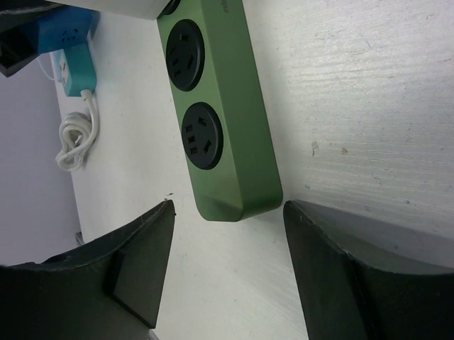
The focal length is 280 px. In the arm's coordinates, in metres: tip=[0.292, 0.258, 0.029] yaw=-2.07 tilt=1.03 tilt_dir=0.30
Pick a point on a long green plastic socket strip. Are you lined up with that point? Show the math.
Long green plastic socket strip: at (216, 120)
Spot straight below the gripper: (230, 207)
Error right in the image ~ -0.003 m
Error up in the image ~ 0.046 m
Image right, in the arm's axes = (cos(yaw), sin(yaw)) = (cos(-2.07), sin(-2.07)) = (-0.479, -0.878)
Image up, in the arm's axes = (-sin(yaw), cos(yaw)) = (0.878, -0.479)
Move = error right * image right + error up * image up = -0.003 * (-0.479, -0.878) + 0.046 * (0.878, -0.479) = (0.042, -0.019) m
Target = tip + move = (0.292, 0.258) + (0.042, -0.019) = (0.334, 0.239) m
Distance to move = sqrt(0.042**2 + (-0.019)**2) = 0.046 m
Lined up (within 0.02 m)? 0.046 >= 0.02, so no
